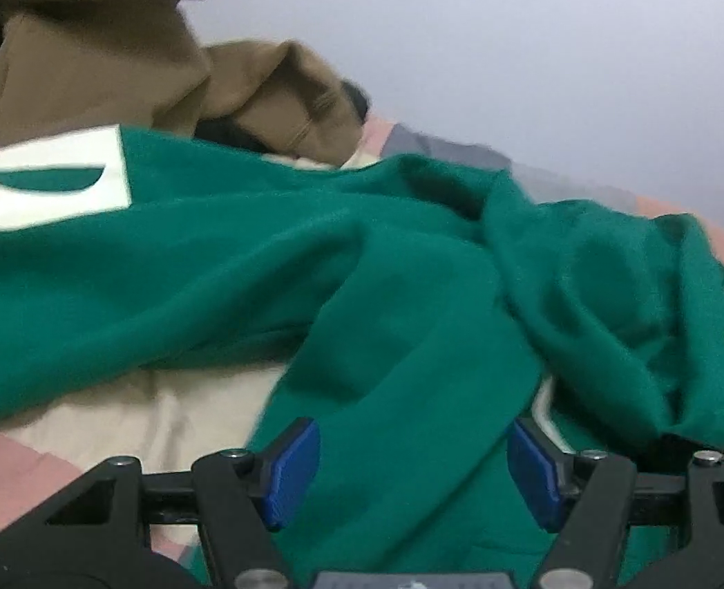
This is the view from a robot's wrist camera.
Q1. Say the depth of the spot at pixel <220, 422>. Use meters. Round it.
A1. 0.24 m

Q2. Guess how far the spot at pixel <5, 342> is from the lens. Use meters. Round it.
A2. 0.21 m

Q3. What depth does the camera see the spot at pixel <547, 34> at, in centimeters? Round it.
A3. 123 cm

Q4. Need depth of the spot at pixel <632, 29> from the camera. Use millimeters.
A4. 1153 mm

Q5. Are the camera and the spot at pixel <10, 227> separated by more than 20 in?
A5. no

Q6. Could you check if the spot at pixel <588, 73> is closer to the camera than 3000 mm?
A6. yes

